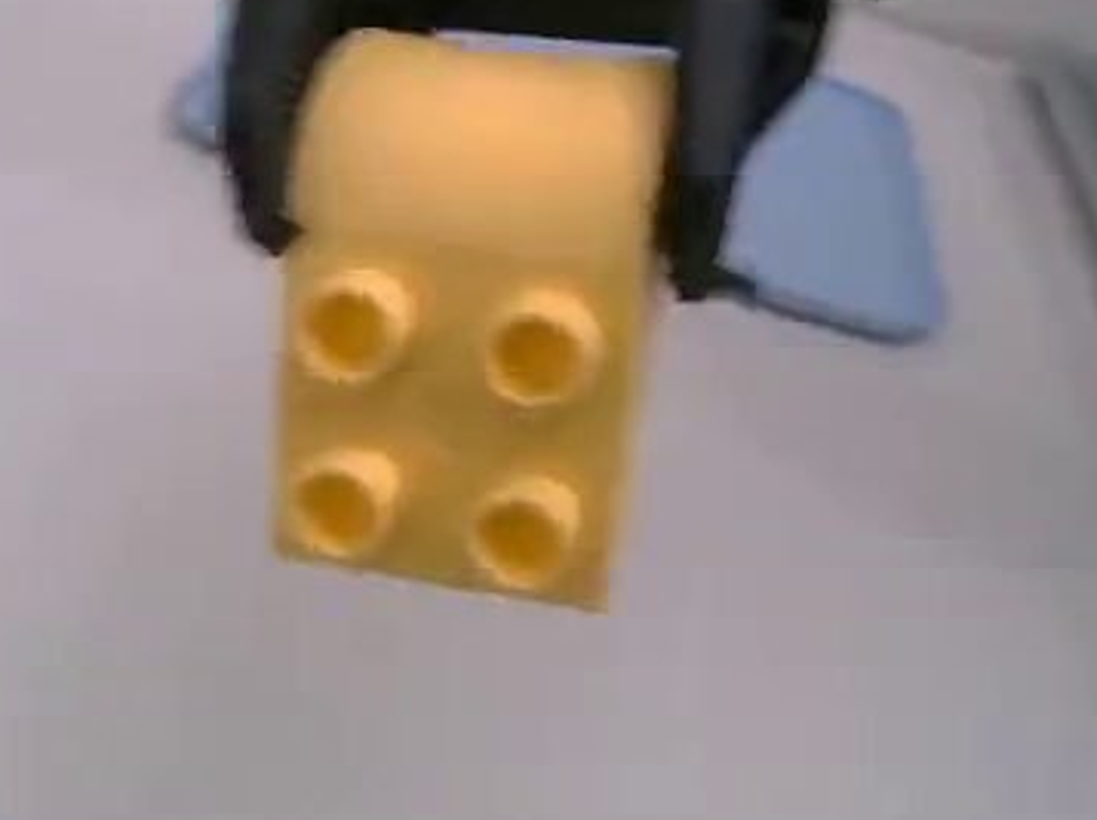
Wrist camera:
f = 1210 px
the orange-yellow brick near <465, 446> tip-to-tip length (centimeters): 4.6
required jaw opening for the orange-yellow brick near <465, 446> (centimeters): 3.1
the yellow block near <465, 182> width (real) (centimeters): 3.1
